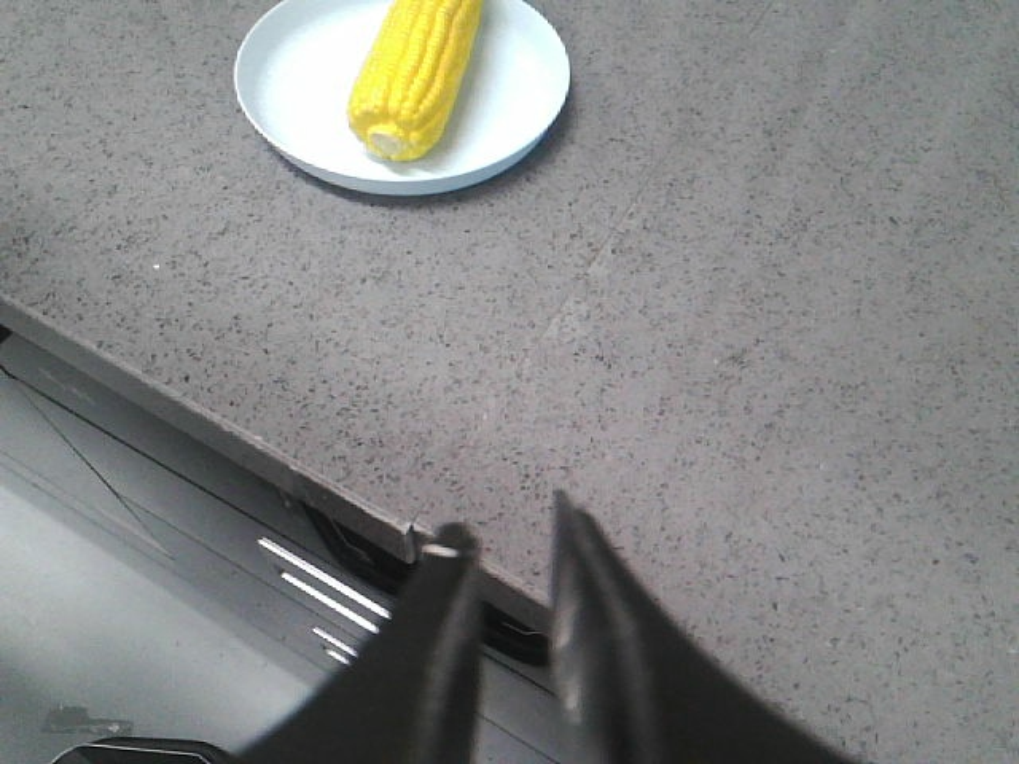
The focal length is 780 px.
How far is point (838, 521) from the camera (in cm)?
32.2
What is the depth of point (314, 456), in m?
0.328
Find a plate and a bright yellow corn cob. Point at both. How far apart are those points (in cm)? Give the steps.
Plate: pixel (303, 54), depth ≈ 46.4 cm
Bright yellow corn cob: pixel (411, 72), depth ≈ 39.5 cm
Offset across the image ≈ 8.0 cm
Depth offset = 46.4 - 39.5 = 6.9 cm
Total distance = √(offset across the image² + depth offset²) = √(8.0² + 6.9²) = 10.6 cm
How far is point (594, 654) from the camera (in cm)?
8.0
